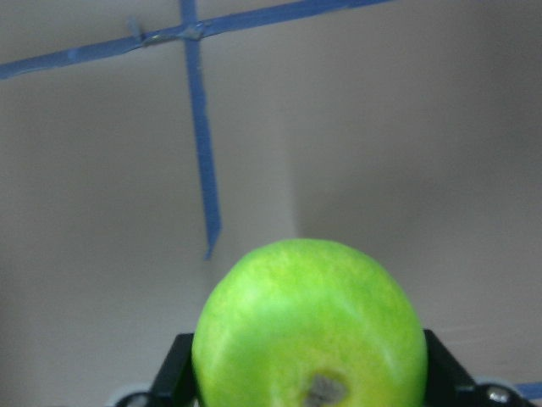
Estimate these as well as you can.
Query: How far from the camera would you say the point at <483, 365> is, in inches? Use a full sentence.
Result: In this image, the depth of the point at <483, 365> is roughly 9.0 inches.
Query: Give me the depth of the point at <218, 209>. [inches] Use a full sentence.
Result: The image puts the point at <218, 209> at a depth of 9.5 inches.
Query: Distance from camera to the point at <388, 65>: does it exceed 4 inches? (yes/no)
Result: yes
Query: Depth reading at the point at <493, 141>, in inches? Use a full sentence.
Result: Looking through the camera, the point at <493, 141> is about 8.8 inches away.
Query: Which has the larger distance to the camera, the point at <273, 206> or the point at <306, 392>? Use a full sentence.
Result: Between the point at <306, 392> and the point at <273, 206>, the one that lies farther from the camera is the point at <273, 206>.
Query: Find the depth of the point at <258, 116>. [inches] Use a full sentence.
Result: Measured from the camera, the point at <258, 116> is 9.3 inches away.
